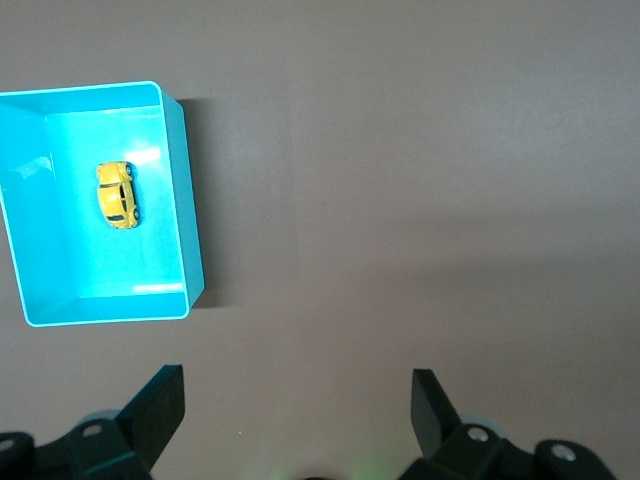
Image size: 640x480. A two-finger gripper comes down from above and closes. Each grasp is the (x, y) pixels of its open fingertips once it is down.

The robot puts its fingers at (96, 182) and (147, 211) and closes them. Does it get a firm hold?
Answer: Yes

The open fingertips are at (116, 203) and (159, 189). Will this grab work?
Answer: No

